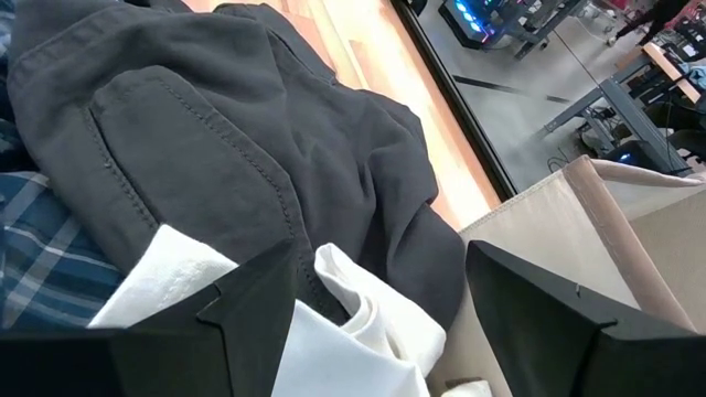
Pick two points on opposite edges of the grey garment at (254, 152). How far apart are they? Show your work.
Physical size: about 19.6 cm
Endpoints: (10, 94), (435, 195)
Size in pixels = sqrt((435 - 10)^2 + (195 - 94)^2) = 437 px
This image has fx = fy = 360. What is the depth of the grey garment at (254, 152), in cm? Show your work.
Distance = focal length * physical size / size in pixels = 360 * 19.6 / 437 = 16.1 cm
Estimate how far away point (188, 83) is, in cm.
15.3
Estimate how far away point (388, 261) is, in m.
0.171
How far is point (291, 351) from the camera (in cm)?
10.7
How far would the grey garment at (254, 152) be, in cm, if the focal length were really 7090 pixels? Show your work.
Distance = focal length * physical size / size in pixels = 7090 * 19.6 / 437 = 318.0 cm
